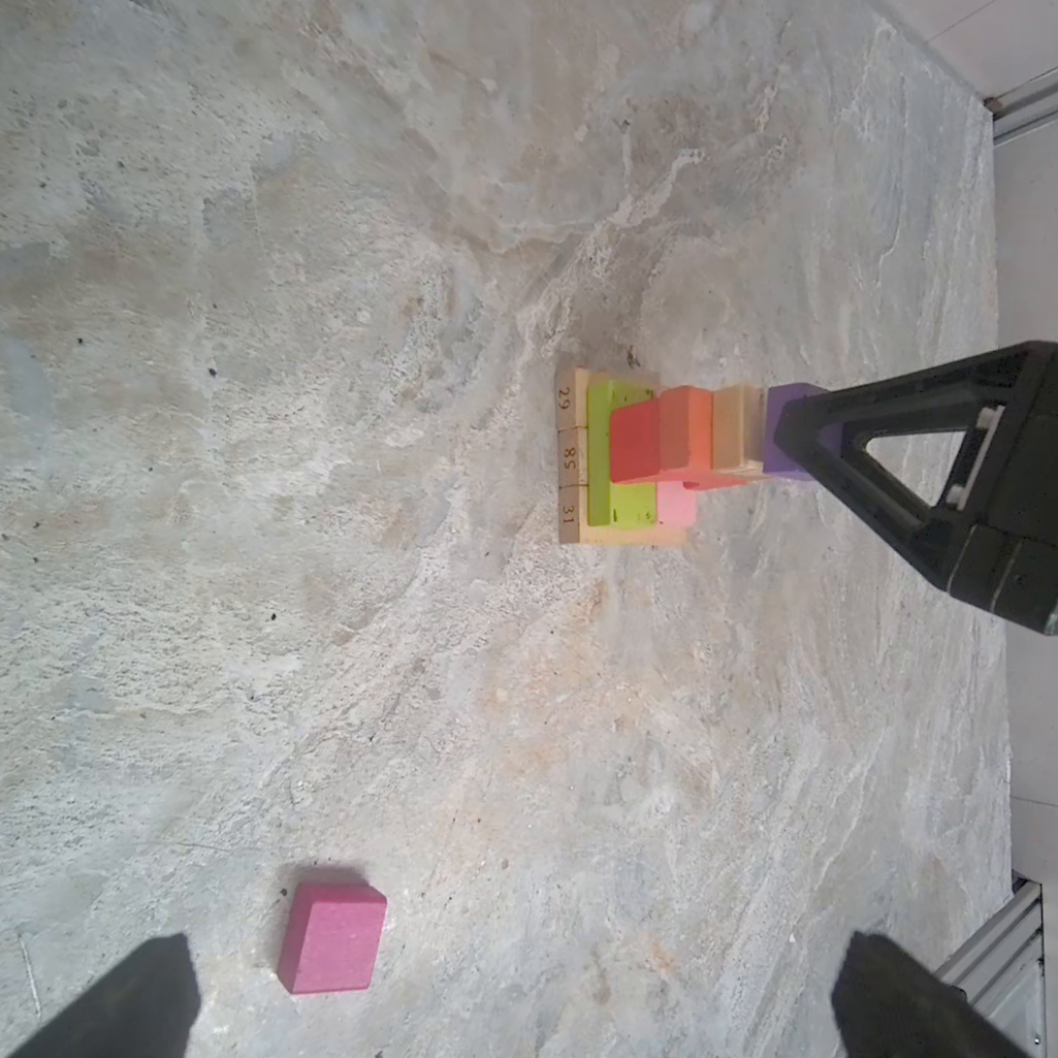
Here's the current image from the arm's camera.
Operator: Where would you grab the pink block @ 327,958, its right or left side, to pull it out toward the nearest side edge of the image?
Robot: left
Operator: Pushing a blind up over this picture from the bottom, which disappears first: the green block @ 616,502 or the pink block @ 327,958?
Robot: the pink block
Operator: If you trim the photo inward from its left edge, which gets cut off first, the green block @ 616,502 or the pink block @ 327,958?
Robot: the pink block
